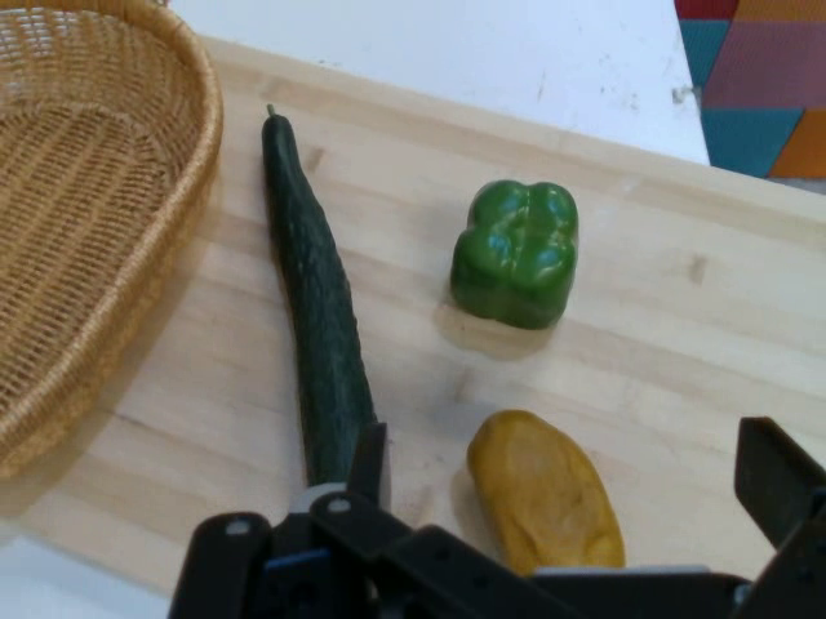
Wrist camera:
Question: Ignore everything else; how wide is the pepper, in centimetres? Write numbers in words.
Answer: six centimetres

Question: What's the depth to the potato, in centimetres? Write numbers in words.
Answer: thirty-four centimetres

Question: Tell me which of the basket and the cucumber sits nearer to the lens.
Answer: the cucumber

